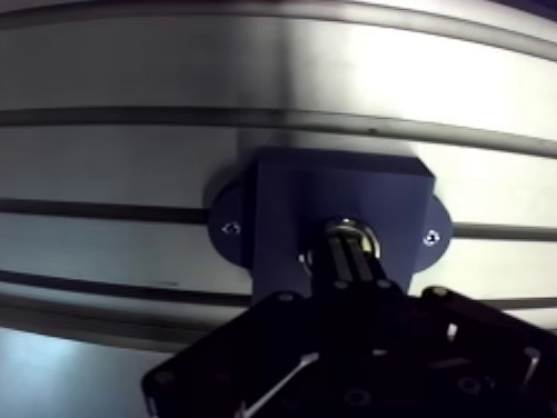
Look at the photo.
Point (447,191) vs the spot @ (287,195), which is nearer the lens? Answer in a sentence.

Pretty sure it's the spot @ (287,195).

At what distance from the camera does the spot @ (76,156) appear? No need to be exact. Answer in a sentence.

It's about 19 cm away.

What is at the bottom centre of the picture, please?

It is a dark robot gripper with jointed fingers.

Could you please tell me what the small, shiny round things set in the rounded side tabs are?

Screw heads

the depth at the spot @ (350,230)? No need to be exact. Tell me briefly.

Somewhere near 18 cm.

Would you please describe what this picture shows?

A dark gripper reaches towards a shiny metal ring in a dark blue block with rounded side tabs, which sits on a silvery metal surface with long grooves.

